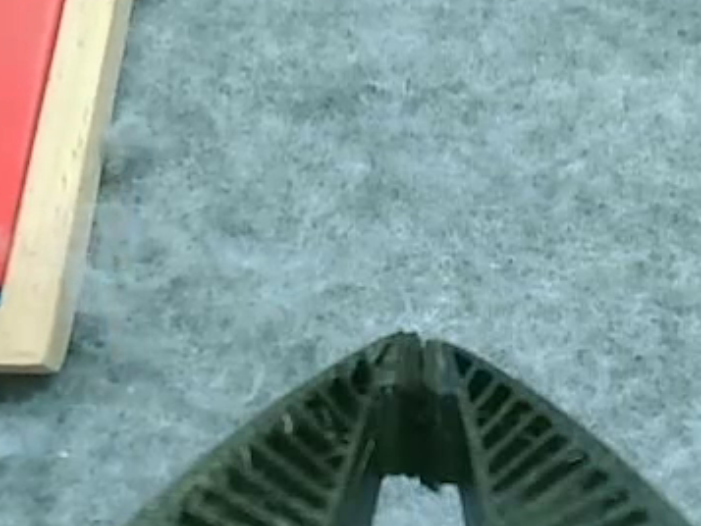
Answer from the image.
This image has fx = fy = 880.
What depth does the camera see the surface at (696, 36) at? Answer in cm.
17.4 cm
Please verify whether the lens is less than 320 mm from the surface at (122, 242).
Yes
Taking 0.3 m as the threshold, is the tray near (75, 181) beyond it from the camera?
No
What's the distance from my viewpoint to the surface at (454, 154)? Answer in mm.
170 mm
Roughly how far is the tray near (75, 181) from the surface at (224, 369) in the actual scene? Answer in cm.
4.3 cm
